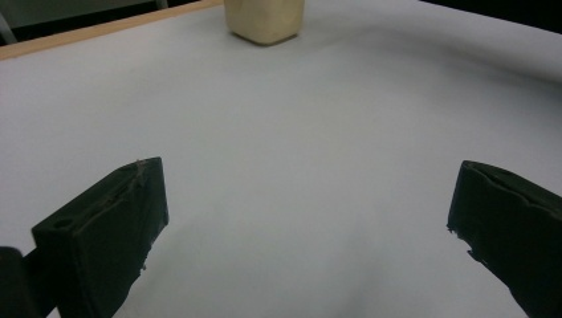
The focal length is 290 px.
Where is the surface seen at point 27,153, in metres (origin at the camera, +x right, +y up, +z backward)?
(-0.183, 0.005, -0.205)

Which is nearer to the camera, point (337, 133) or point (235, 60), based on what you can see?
point (337, 133)

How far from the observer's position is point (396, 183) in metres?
0.205

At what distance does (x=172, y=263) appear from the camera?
6.06 inches

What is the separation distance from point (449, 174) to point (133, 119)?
256mm

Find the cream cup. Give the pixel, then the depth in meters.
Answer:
[265,20], 0.334 meters

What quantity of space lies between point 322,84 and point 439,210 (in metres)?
0.170

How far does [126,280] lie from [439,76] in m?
0.366

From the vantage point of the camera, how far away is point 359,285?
15.1 cm

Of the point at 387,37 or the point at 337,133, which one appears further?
the point at 387,37

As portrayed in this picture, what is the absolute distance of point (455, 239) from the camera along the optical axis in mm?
175

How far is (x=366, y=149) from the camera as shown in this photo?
23.1cm

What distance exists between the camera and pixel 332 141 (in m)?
0.236

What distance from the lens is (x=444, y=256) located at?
0.167 metres

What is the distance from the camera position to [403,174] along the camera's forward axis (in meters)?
0.213

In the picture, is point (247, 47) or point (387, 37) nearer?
point (247, 47)

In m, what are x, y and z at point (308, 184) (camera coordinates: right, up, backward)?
(0.019, -0.018, -0.200)
